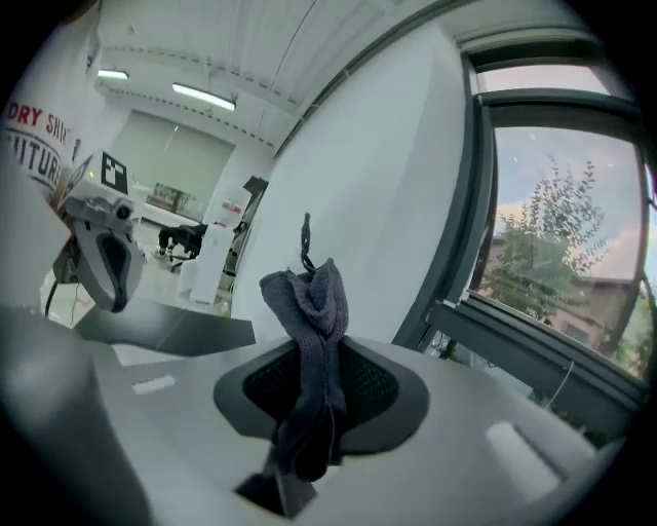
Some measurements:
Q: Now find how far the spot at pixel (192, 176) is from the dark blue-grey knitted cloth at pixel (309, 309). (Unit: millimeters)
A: 4716 mm
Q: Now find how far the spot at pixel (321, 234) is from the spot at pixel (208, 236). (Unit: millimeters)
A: 1520 mm
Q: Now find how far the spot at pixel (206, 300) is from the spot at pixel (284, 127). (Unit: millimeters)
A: 3192 mm
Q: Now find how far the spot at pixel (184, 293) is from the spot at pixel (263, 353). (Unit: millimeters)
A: 2176 mm
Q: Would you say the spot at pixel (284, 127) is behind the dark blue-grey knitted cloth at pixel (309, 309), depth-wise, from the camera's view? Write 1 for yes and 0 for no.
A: 1
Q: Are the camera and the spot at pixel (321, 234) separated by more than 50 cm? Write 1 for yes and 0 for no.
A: 0
